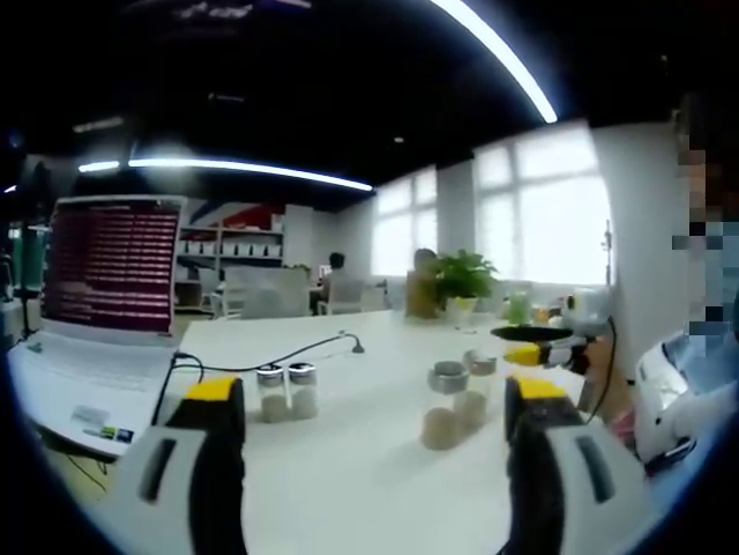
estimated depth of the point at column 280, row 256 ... 487.5 cm
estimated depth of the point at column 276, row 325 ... 99.4 cm
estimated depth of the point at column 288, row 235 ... 498.6 cm
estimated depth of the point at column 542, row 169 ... 202.8 cm
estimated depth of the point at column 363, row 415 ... 36.4 cm
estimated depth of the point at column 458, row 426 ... 27.8 cm
